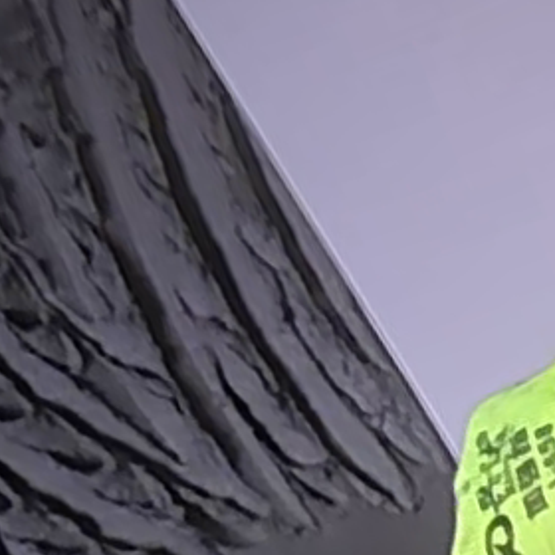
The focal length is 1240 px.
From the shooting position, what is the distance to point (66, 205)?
463 mm

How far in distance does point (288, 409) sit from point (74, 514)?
7.8cm

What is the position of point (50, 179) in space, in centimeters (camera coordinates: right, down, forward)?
(-8.2, -3.5, 46.7)

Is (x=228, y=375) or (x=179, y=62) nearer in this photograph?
(x=228, y=375)

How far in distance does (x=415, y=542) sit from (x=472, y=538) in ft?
0.275

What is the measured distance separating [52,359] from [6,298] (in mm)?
29

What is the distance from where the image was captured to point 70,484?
16.54 inches

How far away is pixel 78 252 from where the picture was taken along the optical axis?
0.456 m

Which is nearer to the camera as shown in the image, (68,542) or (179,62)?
(68,542)

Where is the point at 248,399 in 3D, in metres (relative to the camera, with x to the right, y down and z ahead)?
(-0.010, 0.042, 0.431)

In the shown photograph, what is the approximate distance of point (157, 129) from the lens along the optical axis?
18.62 inches

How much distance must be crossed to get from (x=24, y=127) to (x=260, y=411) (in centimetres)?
14.1

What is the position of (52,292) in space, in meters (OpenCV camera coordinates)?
(-0.078, 0.006, 0.450)

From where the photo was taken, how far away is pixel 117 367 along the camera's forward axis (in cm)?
43.7

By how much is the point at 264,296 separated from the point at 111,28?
0.127m

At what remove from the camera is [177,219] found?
0.456 m

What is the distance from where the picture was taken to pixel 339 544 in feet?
1.329

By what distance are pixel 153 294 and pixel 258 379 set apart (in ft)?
0.169

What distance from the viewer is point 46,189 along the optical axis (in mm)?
466

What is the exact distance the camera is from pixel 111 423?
0.430 m
